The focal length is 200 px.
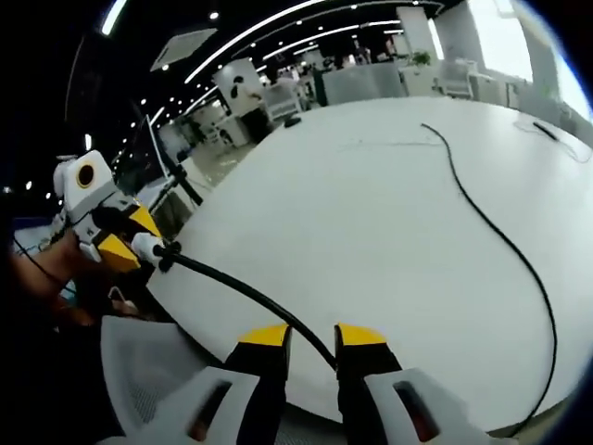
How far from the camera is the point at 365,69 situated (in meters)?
0.773

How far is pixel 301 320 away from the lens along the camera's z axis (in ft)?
0.791

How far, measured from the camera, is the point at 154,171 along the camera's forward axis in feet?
1.728

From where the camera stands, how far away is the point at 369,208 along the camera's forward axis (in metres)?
0.335

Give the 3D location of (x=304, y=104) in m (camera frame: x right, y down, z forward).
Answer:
(-0.013, -2.058, 2.741)

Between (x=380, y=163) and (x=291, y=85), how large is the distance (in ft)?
8.794

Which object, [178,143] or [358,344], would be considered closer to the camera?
[358,344]

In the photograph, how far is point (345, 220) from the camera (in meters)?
0.336

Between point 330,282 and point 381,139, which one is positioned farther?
point 381,139

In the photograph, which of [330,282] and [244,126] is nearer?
[330,282]

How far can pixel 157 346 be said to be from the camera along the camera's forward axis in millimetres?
210

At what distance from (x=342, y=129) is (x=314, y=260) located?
1.822ft

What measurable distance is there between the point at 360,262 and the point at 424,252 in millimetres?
95

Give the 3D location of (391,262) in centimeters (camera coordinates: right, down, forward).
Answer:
(11.9, 4.5, 25.0)

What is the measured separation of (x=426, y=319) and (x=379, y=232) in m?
0.153

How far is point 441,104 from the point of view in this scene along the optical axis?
59.3cm

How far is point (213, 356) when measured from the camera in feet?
0.785

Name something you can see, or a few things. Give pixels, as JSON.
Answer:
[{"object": "cable", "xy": [240, 287]}]
